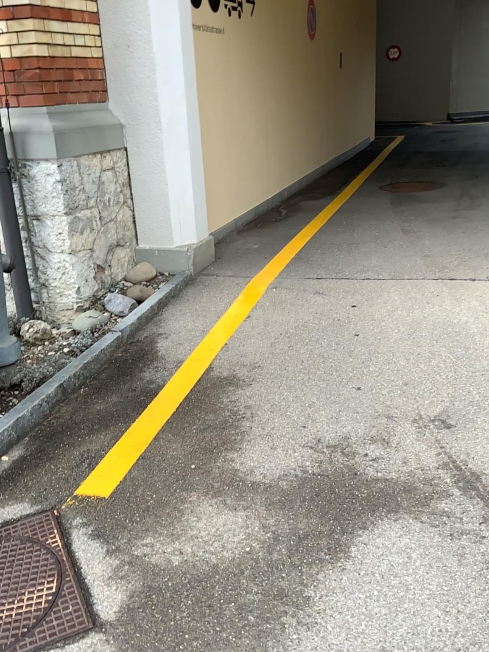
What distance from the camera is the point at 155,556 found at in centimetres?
231

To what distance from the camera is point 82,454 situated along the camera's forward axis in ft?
9.76

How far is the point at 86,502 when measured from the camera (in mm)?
2659

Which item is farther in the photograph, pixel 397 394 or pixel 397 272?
pixel 397 272

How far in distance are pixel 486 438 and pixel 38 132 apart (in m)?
3.21

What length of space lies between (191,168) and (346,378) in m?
2.30

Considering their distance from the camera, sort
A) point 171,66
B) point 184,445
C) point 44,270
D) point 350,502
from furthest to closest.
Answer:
point 171,66 > point 44,270 > point 184,445 > point 350,502

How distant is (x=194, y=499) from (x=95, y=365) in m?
1.42

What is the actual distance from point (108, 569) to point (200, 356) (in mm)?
1725

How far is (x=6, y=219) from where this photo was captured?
4314 mm

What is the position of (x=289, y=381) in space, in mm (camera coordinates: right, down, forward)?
(233, 286, 3475)

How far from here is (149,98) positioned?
481cm

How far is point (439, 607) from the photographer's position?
1985 millimetres

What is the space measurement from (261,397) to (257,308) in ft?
4.02

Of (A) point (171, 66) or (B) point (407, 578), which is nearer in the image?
(B) point (407, 578)

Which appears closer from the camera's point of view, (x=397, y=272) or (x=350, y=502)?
(x=350, y=502)

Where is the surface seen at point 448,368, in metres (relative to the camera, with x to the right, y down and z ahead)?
(1.05, 0.22, 3.45)

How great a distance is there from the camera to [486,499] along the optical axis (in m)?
2.44

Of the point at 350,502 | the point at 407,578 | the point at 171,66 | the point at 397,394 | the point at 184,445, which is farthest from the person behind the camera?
the point at 171,66

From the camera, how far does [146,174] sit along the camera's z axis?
16.4 ft

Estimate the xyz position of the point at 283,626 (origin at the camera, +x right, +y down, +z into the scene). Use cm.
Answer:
(11, 89, 197)

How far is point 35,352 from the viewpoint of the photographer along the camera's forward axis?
13.0 feet

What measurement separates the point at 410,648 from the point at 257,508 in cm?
81
